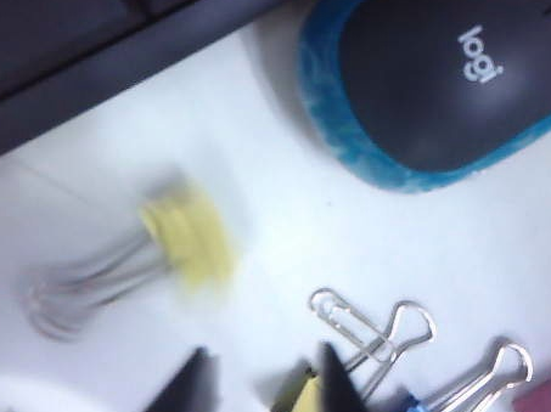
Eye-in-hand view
hmm, the black keyboard at column 68, row 5... left of my hand or right?
1. right
2. left
=> 2.
Need depth of the black keyboard at column 68, row 5 from the camera.
1. 18 centimeters
2. 31 centimeters
3. 11 centimeters
=> 3.
Using the camera on my hand, how far up or down is the black keyboard at column 68, row 5 from where I point?
1. up 5 centimeters
2. down 5 centimeters
=> 1.
